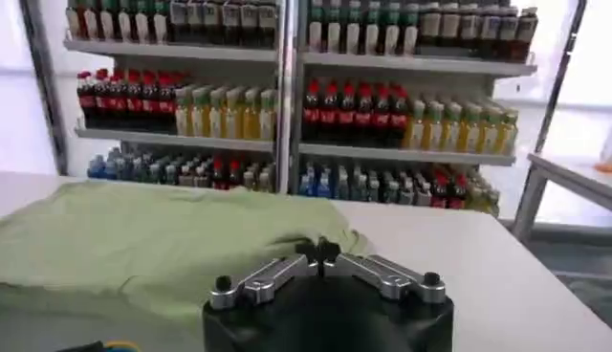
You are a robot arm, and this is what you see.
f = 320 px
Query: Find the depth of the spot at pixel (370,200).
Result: 137.2 cm
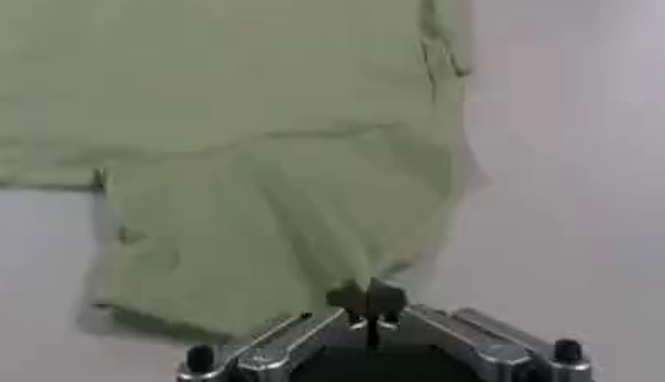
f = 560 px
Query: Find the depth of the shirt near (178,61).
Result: 40.3 cm
